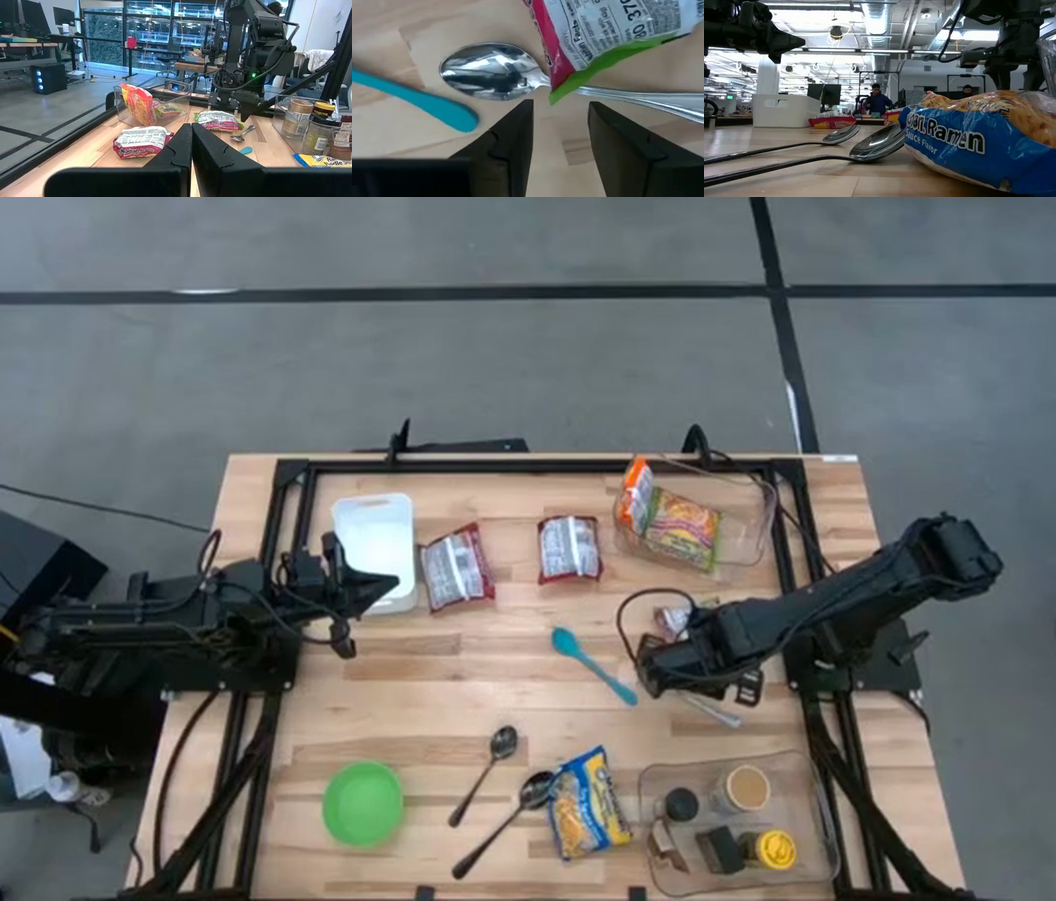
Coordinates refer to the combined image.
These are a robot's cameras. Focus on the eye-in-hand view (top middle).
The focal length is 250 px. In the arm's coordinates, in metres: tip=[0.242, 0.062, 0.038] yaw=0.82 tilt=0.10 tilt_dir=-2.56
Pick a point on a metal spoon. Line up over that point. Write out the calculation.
Metal spoon: pixel (495, 74)
Spot straight below the gripper: (563, 89)
Offset right in the image ~ -0.041 m
Offset up in the image ~ 0.003 m
Image right, in the arm's axes = (cos(yaw), sin(yaw)) = (cos(0.82), sin(0.82)) = (0.682, 0.731)
Image up, in the arm's axes = (-sin(yaw), cos(yaw)) = (-0.731, 0.682)
Move = offset right * image right + offset up * image up = -0.041 * (0.682, 0.731) + 0.003 * (-0.731, 0.682) = (-0.030, -0.028) m
Goal = tip + move = (0.242, 0.062) + (-0.030, -0.028) = (0.212, 0.034) m
Distance to move = sqrt((-0.030)**2 + (-0.028)**2) = 0.041 m
Already lined up (within 0.02 m)? 0.041 >= 0.02, so no
